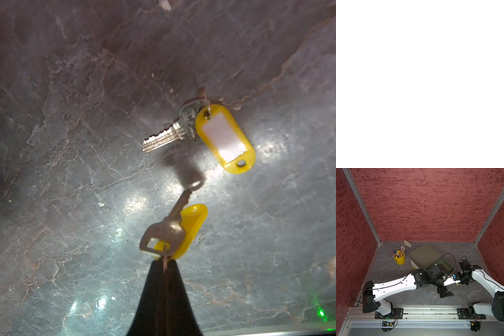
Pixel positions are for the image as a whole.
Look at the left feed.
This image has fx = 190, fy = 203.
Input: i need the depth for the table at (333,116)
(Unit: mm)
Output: 109 millimeters
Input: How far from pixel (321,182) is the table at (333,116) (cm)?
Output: 4 centimeters
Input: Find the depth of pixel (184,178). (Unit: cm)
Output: 14 centimeters
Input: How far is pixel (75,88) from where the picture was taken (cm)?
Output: 12 centimeters
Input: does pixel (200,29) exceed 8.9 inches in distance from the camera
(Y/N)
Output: N
